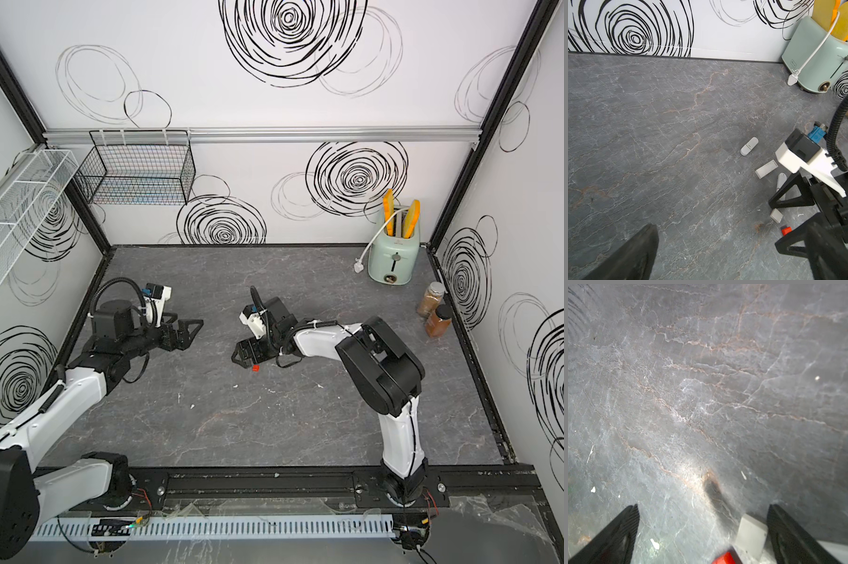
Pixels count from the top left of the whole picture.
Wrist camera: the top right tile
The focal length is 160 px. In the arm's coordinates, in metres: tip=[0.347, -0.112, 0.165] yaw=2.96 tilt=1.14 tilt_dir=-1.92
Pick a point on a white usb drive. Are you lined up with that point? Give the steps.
White usb drive: at (767, 168)
Spot straight below the gripper: (690, 250)
Gap right in the image ≈ 0.136 m
Gap up in the image ≈ 0.138 m
Image right, in the arm's axes = (cos(yaw), sin(yaw)) = (cos(2.96), sin(2.96)) = (-0.984, 0.181)
Image up, in the arm's axes = (-sin(yaw), cos(yaw)) = (-0.181, -0.984)
Move = gap right × image right + gap up × image up = 0.136 × (-0.984, 0.181) + 0.138 × (-0.181, -0.984) = (-0.159, -0.111) m
Target = tip + move = (0.347, -0.112) + (-0.159, -0.111) = (0.188, -0.223) m
Length of the move = √((-0.159)² + (-0.111)²) = 0.194 m
Lined up (within 0.02 m)? 0.194 ≥ 0.02, so no
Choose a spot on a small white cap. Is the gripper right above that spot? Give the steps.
Small white cap: at (776, 215)
Spot straight below the gripper: (690, 250)
Gap right in the image ≈ 0.148 m
Gap up in the image ≈ 0.055 m
Image right, in the arm's axes = (cos(yaw), sin(yaw)) = (cos(2.96), sin(2.96)) = (-0.984, 0.181)
Image up, in the arm's axes = (-sin(yaw), cos(yaw)) = (-0.181, -0.984)
Move = gap right × image right + gap up × image up = 0.148 × (-0.984, 0.181) + 0.055 × (-0.181, -0.984) = (-0.156, -0.027) m
Target = tip + move = (0.347, -0.112) + (-0.156, -0.027) = (0.191, -0.139) m
Length of the move = √((-0.156)² + (-0.027)²) = 0.158 m
Lined up (within 0.02 m)? 0.158 ≥ 0.02, so no
